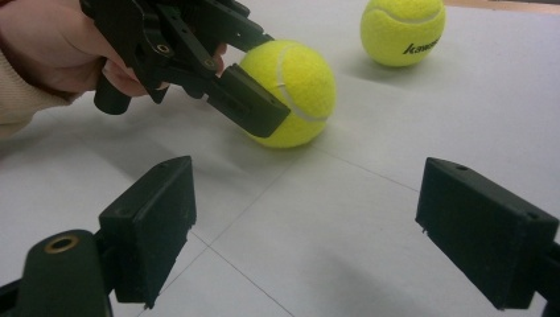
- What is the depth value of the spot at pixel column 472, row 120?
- around 198 mm
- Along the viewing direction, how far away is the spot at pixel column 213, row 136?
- around 217 mm
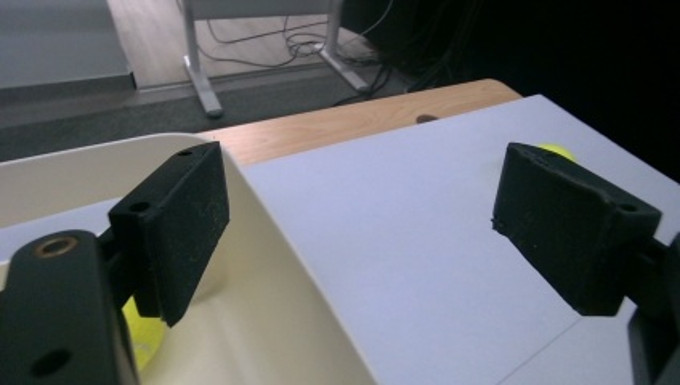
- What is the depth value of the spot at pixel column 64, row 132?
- around 1324 mm
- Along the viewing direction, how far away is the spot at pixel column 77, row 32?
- around 1359 mm
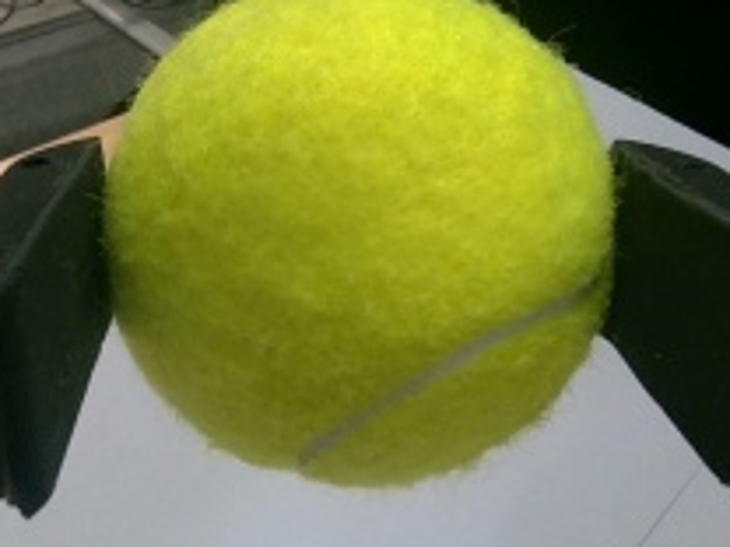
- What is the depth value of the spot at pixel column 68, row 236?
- around 92 mm
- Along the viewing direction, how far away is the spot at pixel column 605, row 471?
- around 344 mm
